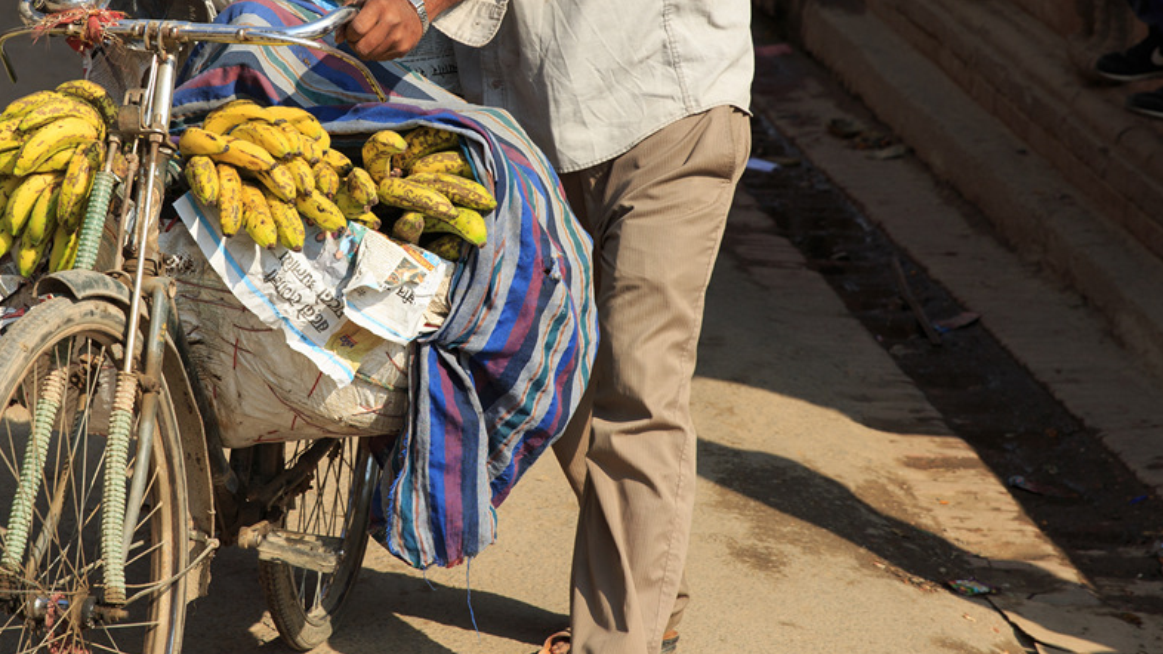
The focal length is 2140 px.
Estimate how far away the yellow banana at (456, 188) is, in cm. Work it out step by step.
Edge pixels: (403, 177), (495, 200)
Physical size: about 14.1 cm
Size in pixels = sqrt((495 - 403)^2 + (200 - 177)^2) = 95 px
Depth = focal length * physical size / size in pixels = 2140 * 14.1 / 95 = 317.6 cm
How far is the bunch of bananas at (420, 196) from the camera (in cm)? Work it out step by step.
Edge pixels: (377, 201), (496, 201)
Physical size: about 17.8 cm
Size in pixels = 496 - 377 = 119 px
Depth = focal length * physical size / size in pixels = 2140 * 17.8 / 119 = 320.1 cm
